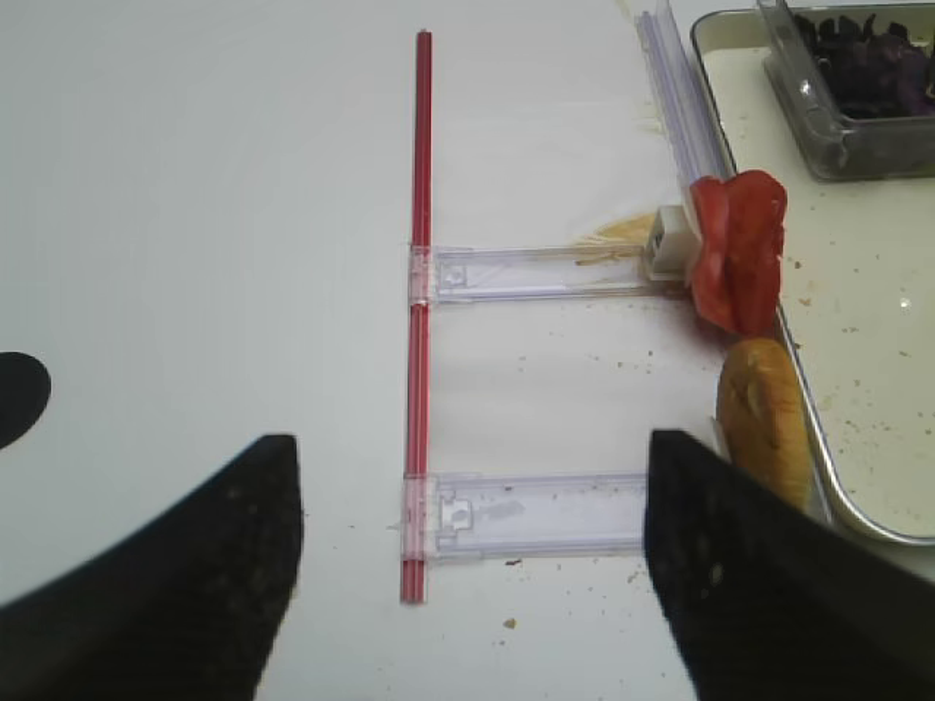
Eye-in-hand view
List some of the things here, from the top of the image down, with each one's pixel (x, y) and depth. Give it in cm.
- dark purple leafy vegetable: [869, 75], 44.4 cm
- clear plastic strip: [690, 130], 46.9 cm
- clear plastic container: [836, 146], 41.7 cm
- red tomato: [737, 273], 35.7 cm
- clear plastic strip: [437, 275], 41.2 cm
- beige tray: [858, 300], 38.9 cm
- red rod: [418, 381], 37.4 cm
- black round object: [25, 383], 38.2 cm
- bread roll: [760, 416], 26.9 cm
- clear plastic strip: [449, 517], 33.4 cm

